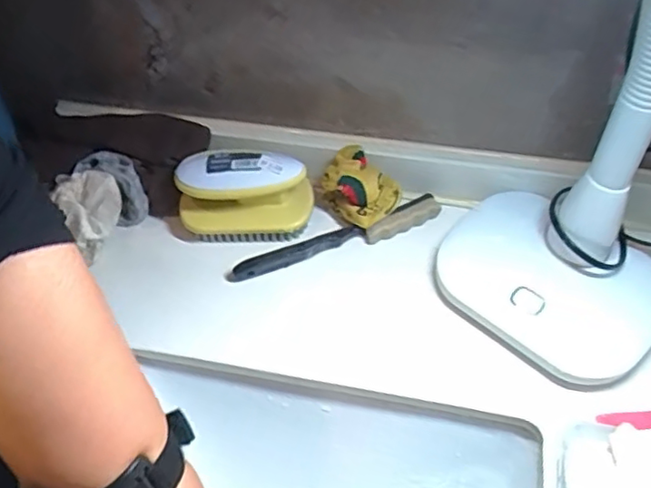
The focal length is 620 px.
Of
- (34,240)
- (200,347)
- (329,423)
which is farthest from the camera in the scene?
(200,347)

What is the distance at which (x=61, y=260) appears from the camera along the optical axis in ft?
0.964

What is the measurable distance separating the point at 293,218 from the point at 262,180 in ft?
0.156

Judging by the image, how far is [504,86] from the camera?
1.674ft

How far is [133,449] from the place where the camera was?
31.7 centimetres

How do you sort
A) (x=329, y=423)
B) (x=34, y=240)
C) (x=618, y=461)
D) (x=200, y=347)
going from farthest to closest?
1. (x=200, y=347)
2. (x=329, y=423)
3. (x=618, y=461)
4. (x=34, y=240)

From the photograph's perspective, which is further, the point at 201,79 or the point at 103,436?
the point at 201,79

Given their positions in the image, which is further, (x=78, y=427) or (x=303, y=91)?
(x=303, y=91)

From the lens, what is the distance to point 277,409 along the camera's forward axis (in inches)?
19.45

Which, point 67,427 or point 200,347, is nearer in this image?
point 67,427

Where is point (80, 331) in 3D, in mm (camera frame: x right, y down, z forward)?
(-119, 42, 297)

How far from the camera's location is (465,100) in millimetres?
549

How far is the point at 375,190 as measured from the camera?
50.8 centimetres

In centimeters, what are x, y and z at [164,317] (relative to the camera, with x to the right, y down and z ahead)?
(-14.1, 6.4, 54.1)

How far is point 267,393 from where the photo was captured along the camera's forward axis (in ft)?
1.606

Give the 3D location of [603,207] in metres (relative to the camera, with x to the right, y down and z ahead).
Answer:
(0.196, -0.026, 0.441)

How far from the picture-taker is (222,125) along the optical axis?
1.805 ft

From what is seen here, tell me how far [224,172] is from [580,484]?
1.084 ft

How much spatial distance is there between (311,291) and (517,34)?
0.262 m

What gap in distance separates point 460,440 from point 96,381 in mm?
287

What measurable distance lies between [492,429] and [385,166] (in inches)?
9.11

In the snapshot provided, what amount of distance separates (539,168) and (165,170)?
313 millimetres

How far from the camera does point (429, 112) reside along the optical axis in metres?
0.580
